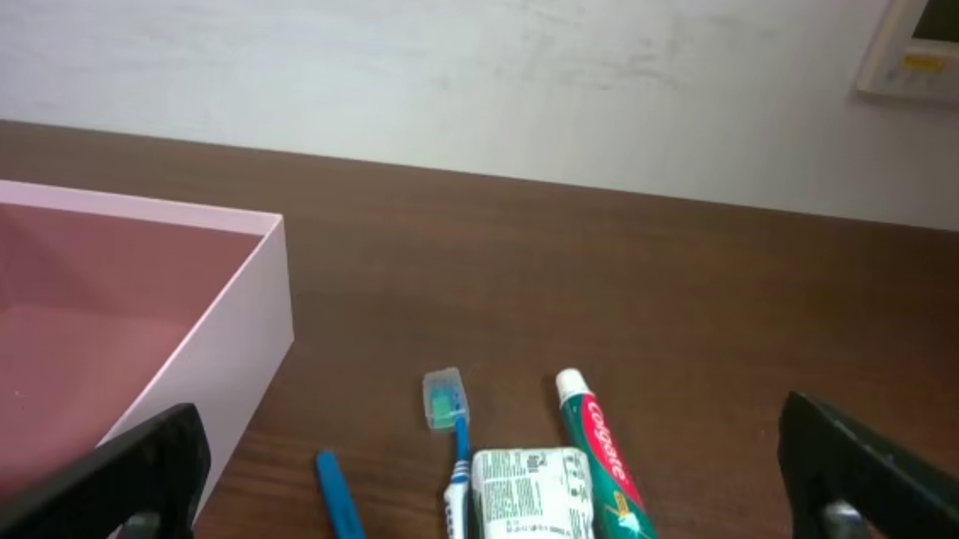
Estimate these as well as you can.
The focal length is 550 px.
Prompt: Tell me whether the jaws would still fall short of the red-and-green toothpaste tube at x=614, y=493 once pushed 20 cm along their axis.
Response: No.

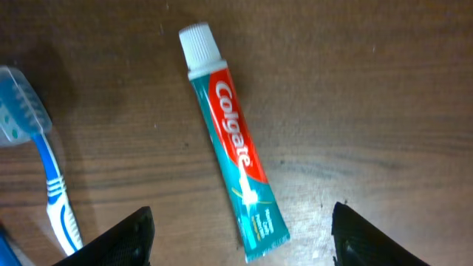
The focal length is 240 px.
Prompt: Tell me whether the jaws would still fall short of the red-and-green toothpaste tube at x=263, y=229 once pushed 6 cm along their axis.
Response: No.

